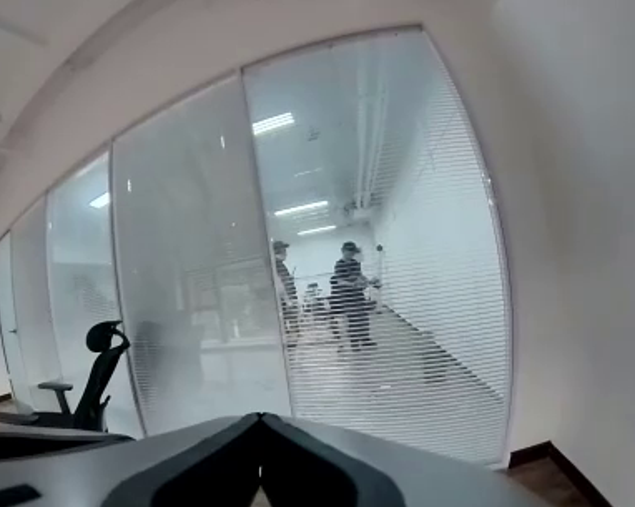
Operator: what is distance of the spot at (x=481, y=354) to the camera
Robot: ~102.3 cm
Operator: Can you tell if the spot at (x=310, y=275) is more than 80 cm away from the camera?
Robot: yep
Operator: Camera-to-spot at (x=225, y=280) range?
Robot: ~122.5 cm
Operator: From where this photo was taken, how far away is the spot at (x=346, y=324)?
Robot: ~112.4 cm
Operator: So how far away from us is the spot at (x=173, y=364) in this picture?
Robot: ~122.5 cm
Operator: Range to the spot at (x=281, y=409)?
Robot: ~111.7 cm
